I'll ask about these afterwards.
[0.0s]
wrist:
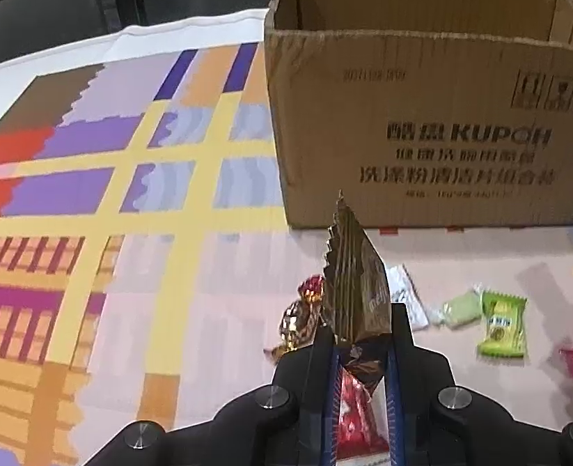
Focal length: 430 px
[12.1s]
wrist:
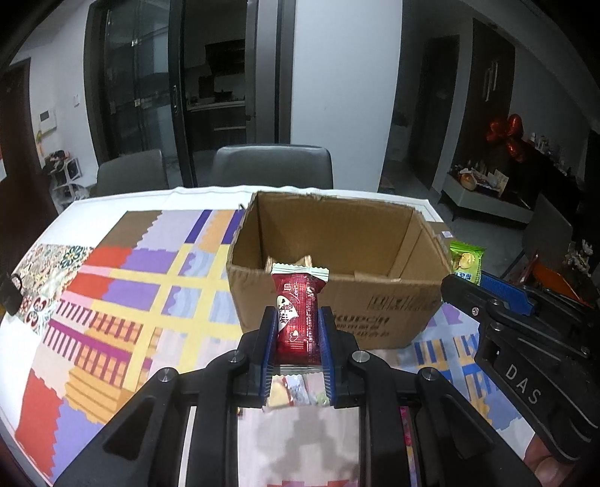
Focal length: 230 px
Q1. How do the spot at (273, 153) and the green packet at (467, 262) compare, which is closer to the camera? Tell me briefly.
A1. The green packet at (467, 262), I think.

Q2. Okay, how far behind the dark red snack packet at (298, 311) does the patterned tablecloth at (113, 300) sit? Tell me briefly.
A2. Estimated 21.3 cm.

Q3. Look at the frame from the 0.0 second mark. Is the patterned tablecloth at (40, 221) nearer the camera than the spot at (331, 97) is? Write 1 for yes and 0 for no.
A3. 0

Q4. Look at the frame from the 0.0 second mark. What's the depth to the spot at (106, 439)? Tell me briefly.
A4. Somewhere near 22.6 cm.

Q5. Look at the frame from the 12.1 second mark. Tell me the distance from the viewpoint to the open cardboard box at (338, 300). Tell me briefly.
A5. Estimated at 21.2 cm.

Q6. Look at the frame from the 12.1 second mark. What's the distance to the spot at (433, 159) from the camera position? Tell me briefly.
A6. 233.4 cm.

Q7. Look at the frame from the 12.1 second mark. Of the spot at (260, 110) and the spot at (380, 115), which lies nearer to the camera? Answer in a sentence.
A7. The spot at (380, 115) is closer to the camera.

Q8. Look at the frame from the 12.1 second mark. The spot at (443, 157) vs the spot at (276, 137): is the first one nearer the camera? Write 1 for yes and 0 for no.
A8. 0

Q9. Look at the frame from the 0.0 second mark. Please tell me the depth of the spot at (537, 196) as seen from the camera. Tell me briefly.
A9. Depth: 25.8 cm.

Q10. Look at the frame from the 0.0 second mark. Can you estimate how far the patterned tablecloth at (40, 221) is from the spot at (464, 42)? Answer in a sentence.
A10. The distance is about 37.7 cm.

